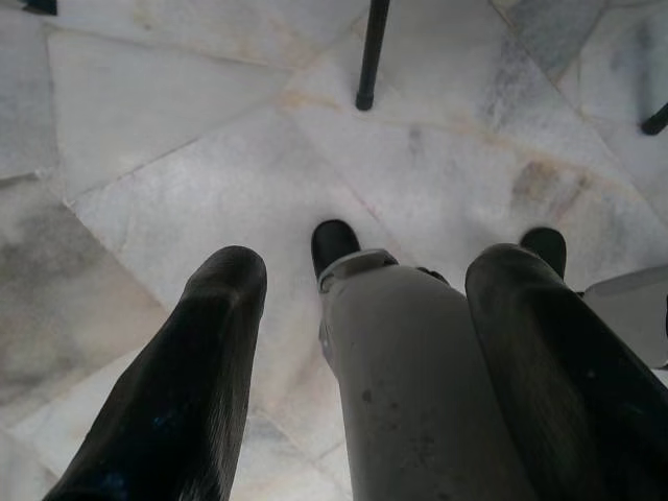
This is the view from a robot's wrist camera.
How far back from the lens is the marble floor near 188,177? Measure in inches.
It's 22.7 inches away.

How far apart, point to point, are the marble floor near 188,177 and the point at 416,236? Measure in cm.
They're about 32.9 centimeters apart.

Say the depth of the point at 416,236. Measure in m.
I'd estimate 0.599 meters.

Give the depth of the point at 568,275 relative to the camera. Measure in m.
Close to 0.614 meters.

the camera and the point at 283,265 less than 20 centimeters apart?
No.

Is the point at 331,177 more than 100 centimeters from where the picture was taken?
No.

